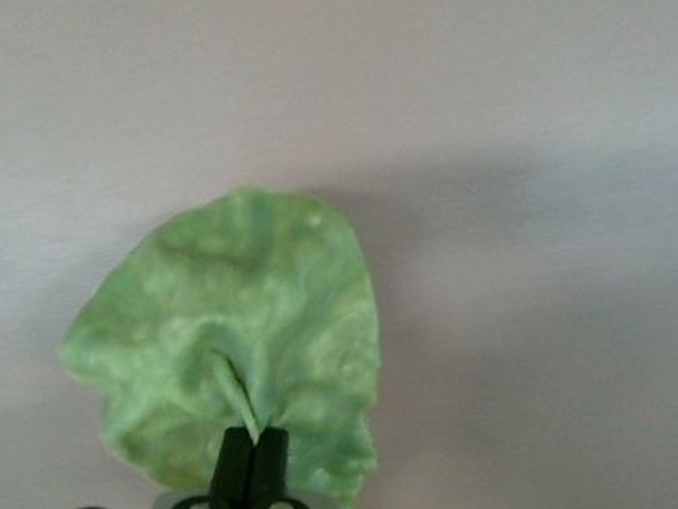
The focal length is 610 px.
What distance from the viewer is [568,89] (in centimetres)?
22.9

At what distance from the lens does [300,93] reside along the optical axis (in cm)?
21.9

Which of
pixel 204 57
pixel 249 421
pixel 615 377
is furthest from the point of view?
pixel 615 377

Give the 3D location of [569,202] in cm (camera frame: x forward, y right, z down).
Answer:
(23.1, 8.5, -1.9)

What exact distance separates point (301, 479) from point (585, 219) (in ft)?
0.467

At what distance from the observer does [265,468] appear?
0.451 ft

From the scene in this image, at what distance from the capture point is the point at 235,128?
21.8 cm

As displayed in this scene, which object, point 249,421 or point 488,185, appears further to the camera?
point 488,185

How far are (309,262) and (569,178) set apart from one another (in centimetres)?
11.6

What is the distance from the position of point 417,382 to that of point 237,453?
99 millimetres

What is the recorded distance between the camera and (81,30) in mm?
211

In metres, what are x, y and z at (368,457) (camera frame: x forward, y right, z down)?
(0.169, 0.008, 0.056)

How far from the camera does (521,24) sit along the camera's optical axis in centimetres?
22.6

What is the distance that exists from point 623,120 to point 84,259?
0.204 metres

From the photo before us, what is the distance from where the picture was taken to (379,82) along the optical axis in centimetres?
22.2

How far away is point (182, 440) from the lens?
0.163 m

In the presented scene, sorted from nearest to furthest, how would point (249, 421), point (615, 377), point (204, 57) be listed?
1. point (249, 421)
2. point (204, 57)
3. point (615, 377)

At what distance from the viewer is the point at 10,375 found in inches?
8.40

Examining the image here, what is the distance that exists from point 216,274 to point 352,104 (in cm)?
9.1

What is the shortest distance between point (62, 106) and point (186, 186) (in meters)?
0.053

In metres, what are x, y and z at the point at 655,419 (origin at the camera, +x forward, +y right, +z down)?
(0.238, 0.119, 0.062)

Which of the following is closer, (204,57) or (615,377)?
(204,57)
